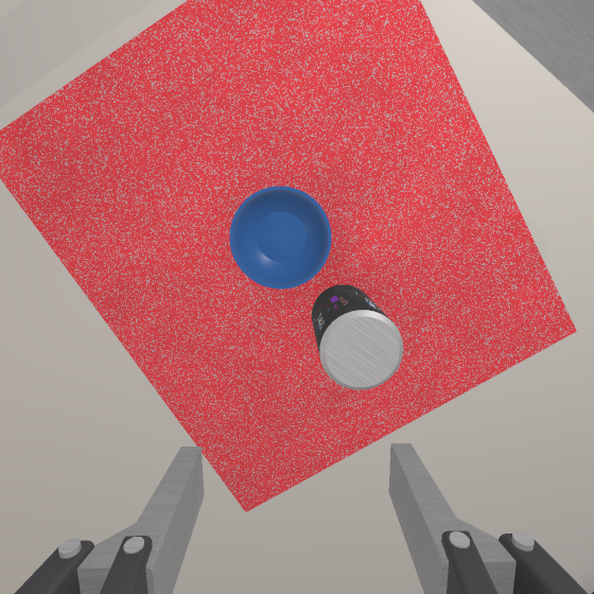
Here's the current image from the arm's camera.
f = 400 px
Between the can at (355, 338) and the bowl at (280, 237), the distance is 150 mm.
A string stretched from the spot at pixel (307, 451) to the spot at pixel (263, 129) would measure 352 mm.
As the crow flies, the spot at pixel (474, 507) to the spot at pixel (145, 482) is 394 mm.
The bowl at (280, 237) sits 405 mm from the camera.
Between the spot at pixel (263, 129) and the can at (355, 338), the more distant from the lens is the spot at pixel (263, 129).
Comparing how far the spot at pixel (4, 223) and the spot at pixel (145, 482) are from the camera, the farther is the spot at pixel (145, 482).
Between the spot at pixel (4, 223) and the spot at pixel (12, 406), the distance is 202 mm.
In camera coordinates, the spot at pixel (577, 322) has a depth of 435 mm.
